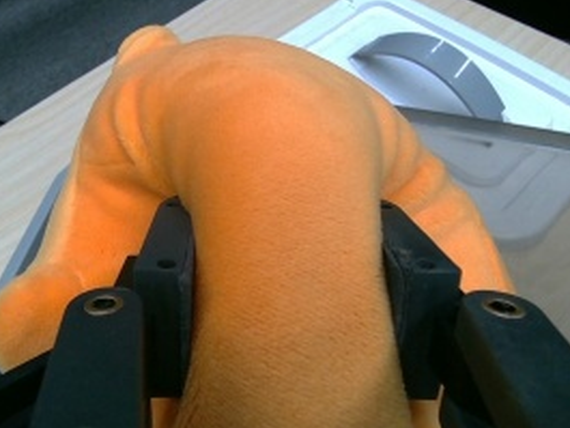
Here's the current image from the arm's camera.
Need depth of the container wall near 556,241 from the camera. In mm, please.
310 millimetres.
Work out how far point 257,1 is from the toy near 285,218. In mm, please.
402 millimetres.
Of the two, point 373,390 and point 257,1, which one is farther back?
Point 257,1.
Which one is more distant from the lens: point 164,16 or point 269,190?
Point 164,16.
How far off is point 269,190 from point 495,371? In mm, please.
46 millimetres.
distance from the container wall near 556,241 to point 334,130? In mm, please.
267 millimetres.
